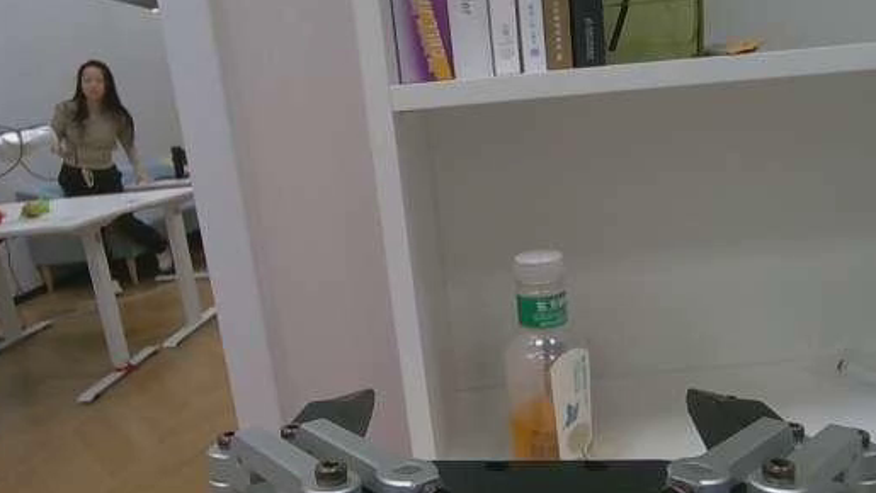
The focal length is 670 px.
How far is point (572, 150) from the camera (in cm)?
71.7
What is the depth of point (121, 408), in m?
2.622
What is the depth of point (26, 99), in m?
4.418
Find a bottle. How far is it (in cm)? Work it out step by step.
Location: (538, 349)
Endpoints: (506, 355), (584, 355)
Size in pixels = 584 − 506 = 78 px
Real size ≈ 6.4 cm
Depth = focal length × real size / size in pixels = 670 × 6.4 / 78 = 55.0 cm
